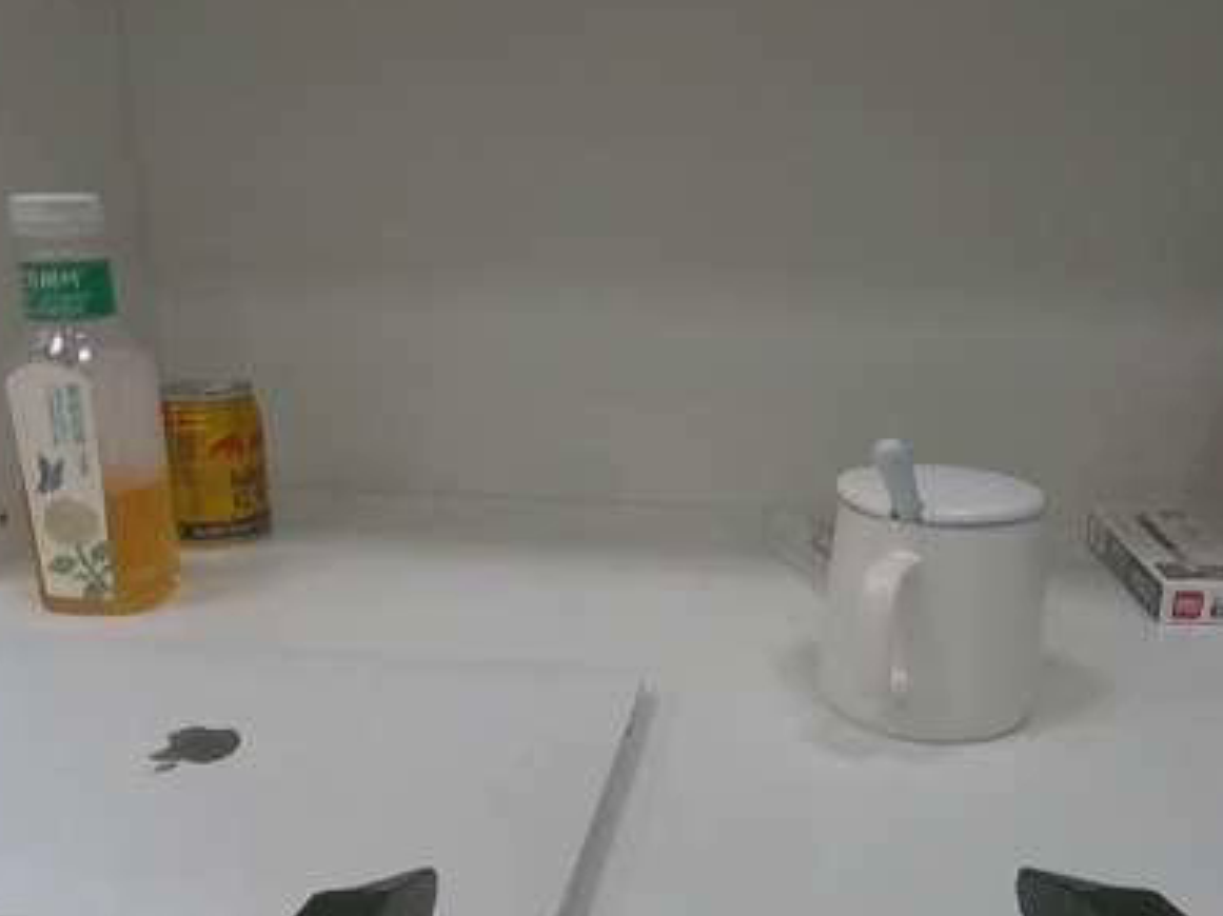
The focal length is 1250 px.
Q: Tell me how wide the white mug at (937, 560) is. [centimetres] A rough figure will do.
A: Just about 8 cm.
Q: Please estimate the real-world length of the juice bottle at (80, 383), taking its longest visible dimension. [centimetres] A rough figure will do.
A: I'd guess 20 cm.
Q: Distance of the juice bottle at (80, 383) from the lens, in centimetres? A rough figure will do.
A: Depth: 58 cm.
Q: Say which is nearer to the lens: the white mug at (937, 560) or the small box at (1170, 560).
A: I'd say the white mug.
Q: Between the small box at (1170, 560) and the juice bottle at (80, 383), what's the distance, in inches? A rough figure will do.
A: Close to 22 in.
